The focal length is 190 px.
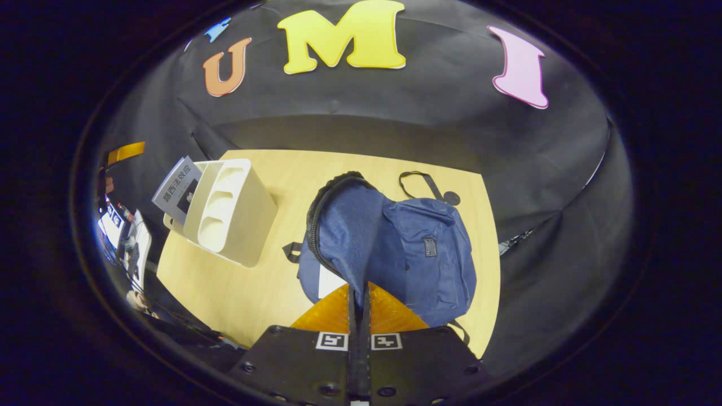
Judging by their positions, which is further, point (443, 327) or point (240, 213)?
point (240, 213)

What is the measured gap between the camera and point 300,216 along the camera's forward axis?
0.476 m

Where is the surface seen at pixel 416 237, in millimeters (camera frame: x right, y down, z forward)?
(121, 74, 391)

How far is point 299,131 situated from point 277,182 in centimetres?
21.4

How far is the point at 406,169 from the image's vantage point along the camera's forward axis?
0.572 meters

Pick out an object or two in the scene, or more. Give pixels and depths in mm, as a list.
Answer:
- desk (242,293): 342 mm

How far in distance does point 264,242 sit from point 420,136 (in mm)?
551

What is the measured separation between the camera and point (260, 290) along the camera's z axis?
35.2cm

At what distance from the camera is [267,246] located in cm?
42.4

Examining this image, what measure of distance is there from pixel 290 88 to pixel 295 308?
66.2cm

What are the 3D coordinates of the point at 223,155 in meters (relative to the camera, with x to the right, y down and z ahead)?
(-0.711, -0.303, 0.689)

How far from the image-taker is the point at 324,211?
163 mm

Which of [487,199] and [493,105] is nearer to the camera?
[493,105]

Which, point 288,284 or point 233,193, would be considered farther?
point 288,284

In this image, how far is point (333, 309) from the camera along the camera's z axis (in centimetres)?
9.8

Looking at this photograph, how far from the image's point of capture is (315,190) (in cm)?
52.9

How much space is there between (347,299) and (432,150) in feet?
1.758

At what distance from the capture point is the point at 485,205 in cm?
47.7
